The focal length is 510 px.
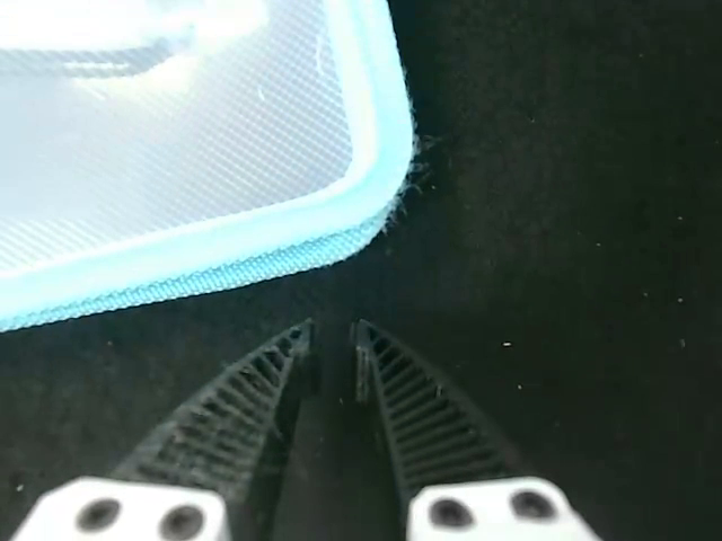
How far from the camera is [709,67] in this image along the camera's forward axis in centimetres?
15.7

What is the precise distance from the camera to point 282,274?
0.504 ft

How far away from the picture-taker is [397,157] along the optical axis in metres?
0.130

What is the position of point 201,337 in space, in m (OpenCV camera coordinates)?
(-0.046, 0.022, 0.155)

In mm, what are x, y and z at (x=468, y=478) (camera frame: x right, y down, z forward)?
(19, 36, 86)

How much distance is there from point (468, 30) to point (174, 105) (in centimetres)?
9.2

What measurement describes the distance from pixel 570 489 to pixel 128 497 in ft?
0.414

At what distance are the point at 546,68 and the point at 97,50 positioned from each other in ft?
0.441

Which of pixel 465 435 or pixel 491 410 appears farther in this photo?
pixel 491 410

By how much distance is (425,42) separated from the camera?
15.8cm

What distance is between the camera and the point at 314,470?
0.502ft

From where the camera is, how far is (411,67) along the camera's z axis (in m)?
0.158

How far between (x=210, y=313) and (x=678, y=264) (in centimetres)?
14.1

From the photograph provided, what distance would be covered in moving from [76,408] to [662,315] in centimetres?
17.7

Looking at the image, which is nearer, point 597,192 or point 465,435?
point 465,435

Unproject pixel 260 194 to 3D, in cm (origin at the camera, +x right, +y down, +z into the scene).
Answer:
(-2.8, -2.1, 15.2)

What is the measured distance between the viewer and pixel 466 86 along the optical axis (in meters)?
0.157

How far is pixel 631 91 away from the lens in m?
0.156

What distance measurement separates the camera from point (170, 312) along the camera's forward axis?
0.155 meters

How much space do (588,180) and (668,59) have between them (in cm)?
4.6
